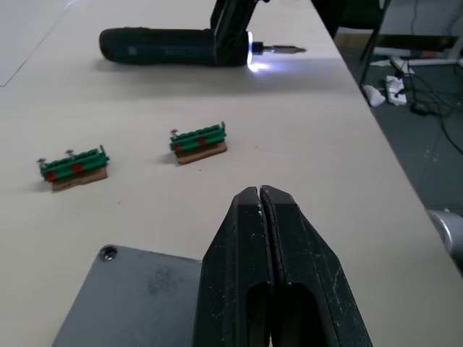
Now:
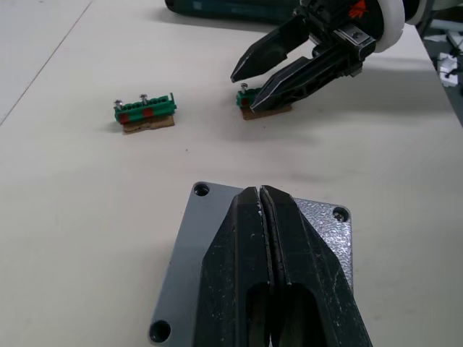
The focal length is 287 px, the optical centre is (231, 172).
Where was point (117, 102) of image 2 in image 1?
[41, 160]
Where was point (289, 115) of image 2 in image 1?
[224, 155]
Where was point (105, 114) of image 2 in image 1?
[31, 173]
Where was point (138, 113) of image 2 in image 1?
[67, 169]
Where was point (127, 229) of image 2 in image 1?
[50, 301]
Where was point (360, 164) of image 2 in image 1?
[296, 198]
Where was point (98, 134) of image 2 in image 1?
[23, 196]
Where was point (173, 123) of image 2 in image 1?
[106, 176]
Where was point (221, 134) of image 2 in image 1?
[155, 182]
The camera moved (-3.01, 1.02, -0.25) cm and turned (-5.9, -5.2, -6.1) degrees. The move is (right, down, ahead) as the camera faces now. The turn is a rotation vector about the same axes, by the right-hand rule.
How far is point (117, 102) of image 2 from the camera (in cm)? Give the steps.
In image 1: (41, 160)
Lens distortion: small
Corrected for the turn = (41, 160) rotated by (5.9, 5.2, 6.1) degrees = (78, 114)
Disparity in x = 78 − 117 = -39 px
Pixels from centre = 78 − 231 = -153 px
Depth = (focal length × move right − pixels from centre × move ahead) ÷ disparity = (287 × (-3.01) − (-153) × (-0.25)) ÷ (-39) = (-863.87 − 38.25) ÷ (-39) = -902.12 ÷ (-39) = 23.1 cm
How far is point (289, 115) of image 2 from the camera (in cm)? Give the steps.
In image 1: (224, 155)
Lens distortion: small
Corrected for the turn = (224, 155) rotated by (5.9, 5.2, 6.1) degrees = (254, 126)
Disparity in x = 254 − 289 = -35 px
Pixels from centre = 254 − 231 = 23 px
Depth = (focal length × move right − pixels from centre × move ahead) ÷ disparity = (287 × (-3.01) − 23 × (-0.25)) ÷ (-35) = (-863.87 − (-5.75)) ÷ (-35) = -858.12 ÷ (-35) = 24.5 cm
